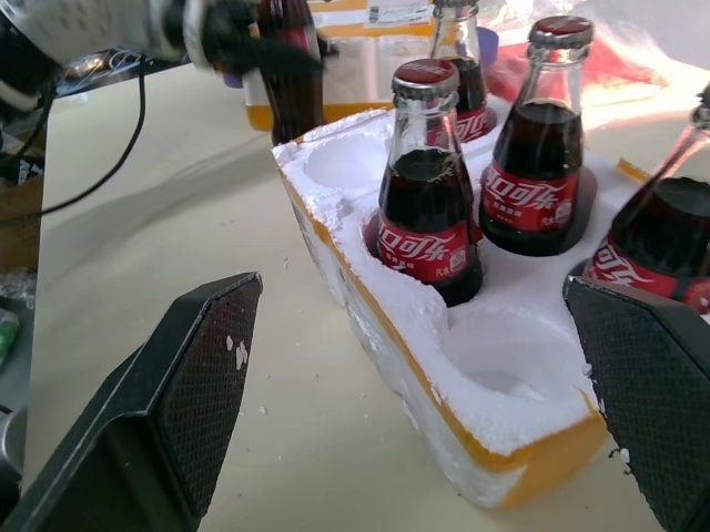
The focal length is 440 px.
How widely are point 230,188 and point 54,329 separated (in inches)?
8.16

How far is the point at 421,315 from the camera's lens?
19.0 cm

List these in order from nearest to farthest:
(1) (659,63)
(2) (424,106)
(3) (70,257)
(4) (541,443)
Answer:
(4) (541,443) < (2) (424,106) < (3) (70,257) < (1) (659,63)

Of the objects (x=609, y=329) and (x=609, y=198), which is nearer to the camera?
(x=609, y=329)

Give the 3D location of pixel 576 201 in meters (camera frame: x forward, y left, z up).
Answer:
(0.233, -0.121, 0.035)

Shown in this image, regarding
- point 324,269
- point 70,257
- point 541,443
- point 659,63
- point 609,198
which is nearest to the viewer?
point 541,443

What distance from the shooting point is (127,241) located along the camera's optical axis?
0.42 metres

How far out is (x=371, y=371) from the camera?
0.955 ft

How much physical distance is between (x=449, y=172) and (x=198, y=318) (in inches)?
6.03

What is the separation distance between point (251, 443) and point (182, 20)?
284 mm

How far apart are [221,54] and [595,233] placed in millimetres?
268

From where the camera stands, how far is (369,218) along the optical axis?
9.43 inches

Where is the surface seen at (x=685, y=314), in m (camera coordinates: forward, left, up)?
(0.071, -0.055, -0.008)

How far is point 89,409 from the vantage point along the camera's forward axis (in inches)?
2.31

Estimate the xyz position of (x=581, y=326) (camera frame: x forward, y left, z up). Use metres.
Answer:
(0.096, -0.051, -0.013)

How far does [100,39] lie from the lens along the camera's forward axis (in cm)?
31.2

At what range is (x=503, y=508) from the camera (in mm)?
219

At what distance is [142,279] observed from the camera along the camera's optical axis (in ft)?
1.25

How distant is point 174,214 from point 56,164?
0.22 meters

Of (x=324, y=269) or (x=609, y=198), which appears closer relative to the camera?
(x=609, y=198)

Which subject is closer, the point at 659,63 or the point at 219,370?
the point at 219,370

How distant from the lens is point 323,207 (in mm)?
246

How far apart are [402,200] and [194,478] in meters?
0.16
